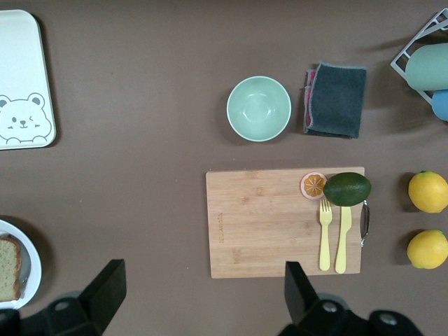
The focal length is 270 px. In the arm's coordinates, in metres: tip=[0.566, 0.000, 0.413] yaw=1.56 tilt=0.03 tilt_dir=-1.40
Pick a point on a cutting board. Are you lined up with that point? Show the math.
Cutting board: pixel (264, 227)
Where the gripper would land: (223, 174)
Gap right in the image ~ 0.087 m
Gap up in the image ~ -0.115 m
Image right, in the arm's axes = (cos(yaw), sin(yaw)) = (cos(1.56), sin(1.56)) = (0.011, 1.000)
Image up, in the arm's axes = (-sin(yaw), cos(yaw)) = (-1.000, 0.011)
Move = gap right * image right + gap up * image up = 0.087 * (0.011, 1.000) + (-0.115) * (-1.000, 0.011) = (0.116, 0.086) m
Target = tip + move = (0.566, 0.000) + (0.116, 0.086) = (0.682, 0.086) m
Length of the move = sqrt(0.116**2 + 0.086**2) = 0.144 m
Lined up (within 0.02 m)? 0.144 >= 0.02, so no
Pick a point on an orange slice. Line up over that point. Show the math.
Orange slice: pixel (313, 181)
Where the gripper would land: (223, 174)
Gap right in the image ~ 0.185 m
Gap up in the image ~ -0.016 m
Image right, in the arm's axes = (cos(yaw), sin(yaw)) = (cos(1.56), sin(1.56)) = (0.011, 1.000)
Image up, in the arm's axes = (-sin(yaw), cos(yaw)) = (-1.000, 0.011)
Move = gap right * image right + gap up * image up = 0.185 * (0.011, 1.000) + (-0.016) * (-1.000, 0.011) = (0.018, 0.185) m
Target = tip + move = (0.566, 0.000) + (0.018, 0.185) = (0.584, 0.185) m
Length of the move = sqrt(0.018**2 + 0.185**2) = 0.186 m
Lined up already (within 0.02 m)? 0.186 >= 0.02, so no
